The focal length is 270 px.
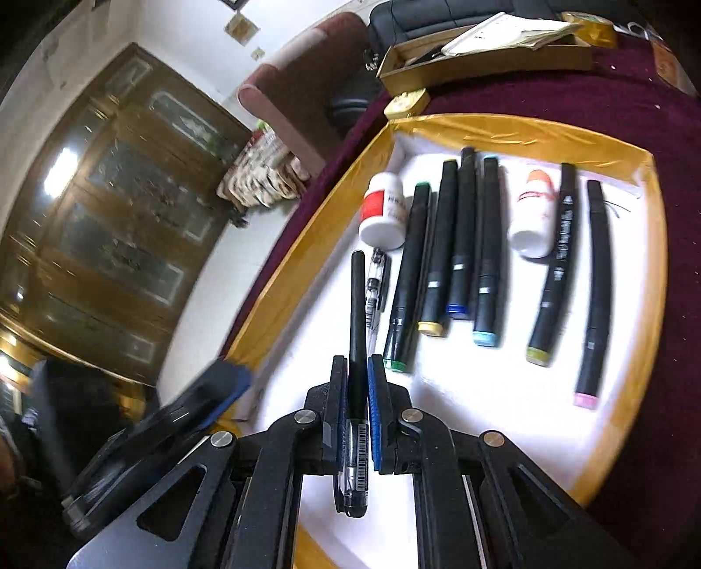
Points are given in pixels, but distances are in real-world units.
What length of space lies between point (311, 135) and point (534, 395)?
134.5cm

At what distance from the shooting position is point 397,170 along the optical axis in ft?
0.747

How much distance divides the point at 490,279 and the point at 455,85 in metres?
0.295

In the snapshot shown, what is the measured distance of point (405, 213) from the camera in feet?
0.597

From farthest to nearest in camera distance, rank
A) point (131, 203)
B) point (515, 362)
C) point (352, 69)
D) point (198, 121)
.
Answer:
1. point (198, 121)
2. point (131, 203)
3. point (352, 69)
4. point (515, 362)

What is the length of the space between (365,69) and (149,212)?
2351 mm

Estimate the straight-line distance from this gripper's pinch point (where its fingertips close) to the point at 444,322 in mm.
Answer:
61

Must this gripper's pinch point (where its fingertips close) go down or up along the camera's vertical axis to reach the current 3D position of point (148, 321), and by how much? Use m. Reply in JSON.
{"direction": "down", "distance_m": 0.230}

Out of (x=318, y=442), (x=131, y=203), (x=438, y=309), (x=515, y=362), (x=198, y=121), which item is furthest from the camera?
(x=198, y=121)

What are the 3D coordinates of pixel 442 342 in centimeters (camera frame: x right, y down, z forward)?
(5.2, 2.7, 14.7)

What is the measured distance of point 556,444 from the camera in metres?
0.087

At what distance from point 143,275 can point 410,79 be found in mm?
2899

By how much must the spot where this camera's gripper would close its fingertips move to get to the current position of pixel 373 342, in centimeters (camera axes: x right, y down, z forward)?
(1.2, -0.7, 4.3)

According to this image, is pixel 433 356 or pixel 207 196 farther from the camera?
pixel 207 196

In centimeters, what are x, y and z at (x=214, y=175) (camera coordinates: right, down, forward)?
(-150.1, -132.7, 246.0)

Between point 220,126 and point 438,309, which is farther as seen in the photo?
point 220,126

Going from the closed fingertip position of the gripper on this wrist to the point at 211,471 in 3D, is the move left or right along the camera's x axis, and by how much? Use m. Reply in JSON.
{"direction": "left", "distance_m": 0.036}

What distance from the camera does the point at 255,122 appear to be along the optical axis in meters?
2.475

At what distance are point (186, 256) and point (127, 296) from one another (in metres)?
0.799

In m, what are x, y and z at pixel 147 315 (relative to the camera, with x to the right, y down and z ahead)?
(-2.162, 0.204, 2.242)

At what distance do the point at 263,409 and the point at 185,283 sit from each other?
2872mm

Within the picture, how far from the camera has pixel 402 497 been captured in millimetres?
118

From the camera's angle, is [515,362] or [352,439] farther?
[515,362]

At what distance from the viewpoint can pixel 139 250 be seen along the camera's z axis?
6.762 ft

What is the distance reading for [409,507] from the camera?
11.3 cm

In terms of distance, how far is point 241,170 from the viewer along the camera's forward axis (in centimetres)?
184.4

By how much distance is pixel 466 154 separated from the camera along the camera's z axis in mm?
179
